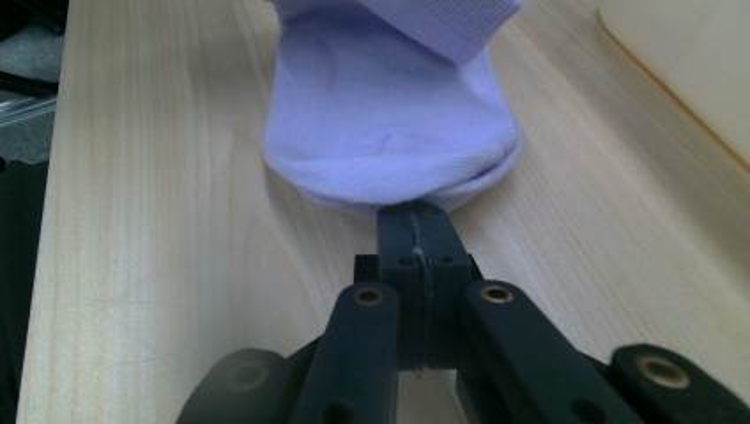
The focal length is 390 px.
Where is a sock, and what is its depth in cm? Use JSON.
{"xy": [391, 128], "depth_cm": 11.3}
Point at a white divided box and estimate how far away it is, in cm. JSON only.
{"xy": [685, 36], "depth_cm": 12.1}
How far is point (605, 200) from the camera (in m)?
0.118
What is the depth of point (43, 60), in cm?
106.8
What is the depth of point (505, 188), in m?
0.123
